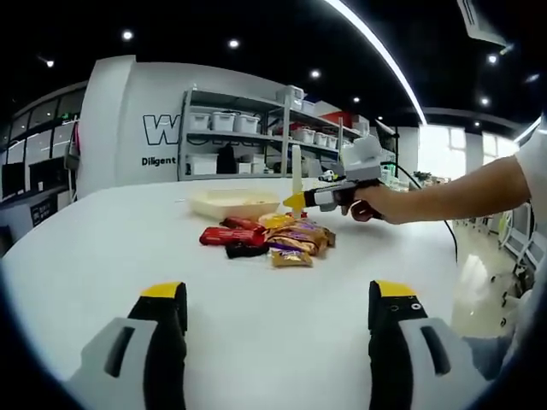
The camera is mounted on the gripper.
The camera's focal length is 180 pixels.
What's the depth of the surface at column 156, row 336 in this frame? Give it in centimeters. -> ~4.8 centimeters
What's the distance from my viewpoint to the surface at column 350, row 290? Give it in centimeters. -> ~14.2 centimeters
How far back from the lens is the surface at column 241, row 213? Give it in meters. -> ~0.315 meters
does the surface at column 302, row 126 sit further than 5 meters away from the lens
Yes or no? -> no
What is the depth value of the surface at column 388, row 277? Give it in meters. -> ~0.157 meters
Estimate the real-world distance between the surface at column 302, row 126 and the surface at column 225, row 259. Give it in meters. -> ~3.554 meters
